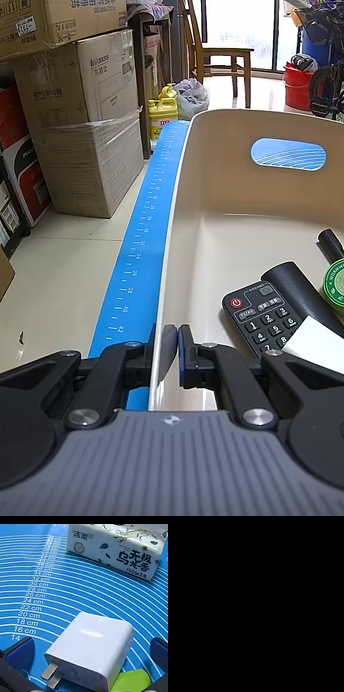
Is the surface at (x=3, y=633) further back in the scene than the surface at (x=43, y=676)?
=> Yep.
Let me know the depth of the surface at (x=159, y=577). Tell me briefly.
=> The estimated depth of the surface at (x=159, y=577) from the camera is 259 mm.
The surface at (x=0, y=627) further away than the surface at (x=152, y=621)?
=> Nope.
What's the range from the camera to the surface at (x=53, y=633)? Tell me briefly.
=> The range from the camera to the surface at (x=53, y=633) is 172 mm.
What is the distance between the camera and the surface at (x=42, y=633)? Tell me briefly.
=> From the lens, the surface at (x=42, y=633) is about 170 mm away.
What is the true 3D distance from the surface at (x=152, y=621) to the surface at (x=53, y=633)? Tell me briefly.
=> Going straight from the surface at (x=152, y=621) to the surface at (x=53, y=633) covers 104 mm.
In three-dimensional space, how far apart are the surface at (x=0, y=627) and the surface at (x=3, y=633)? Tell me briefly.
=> The real-world distance between the surface at (x=0, y=627) and the surface at (x=3, y=633) is approximately 8 mm.
